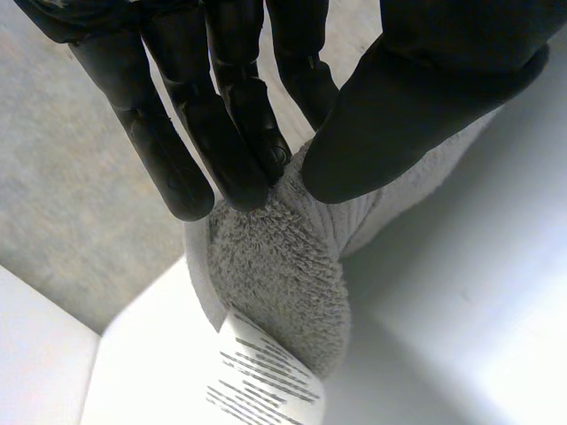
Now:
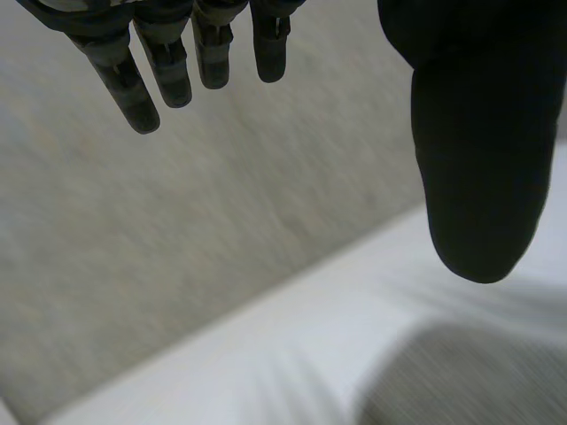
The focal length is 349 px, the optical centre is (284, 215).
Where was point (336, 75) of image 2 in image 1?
out of view
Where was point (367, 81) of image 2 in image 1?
out of view
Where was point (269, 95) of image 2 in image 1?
out of view
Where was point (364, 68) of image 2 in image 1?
out of view
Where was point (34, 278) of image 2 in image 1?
[75, 205]
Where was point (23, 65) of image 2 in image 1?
out of view
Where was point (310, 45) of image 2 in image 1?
out of view
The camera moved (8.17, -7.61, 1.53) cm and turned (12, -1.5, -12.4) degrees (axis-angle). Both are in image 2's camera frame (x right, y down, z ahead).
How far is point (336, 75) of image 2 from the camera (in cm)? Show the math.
Same point in image 1: out of view, so can't triangulate
Depth by eye ~ 72.1 cm
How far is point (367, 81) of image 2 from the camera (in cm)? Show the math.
Same point in image 1: out of view, so can't triangulate
Depth by eye ~ 74.3 cm
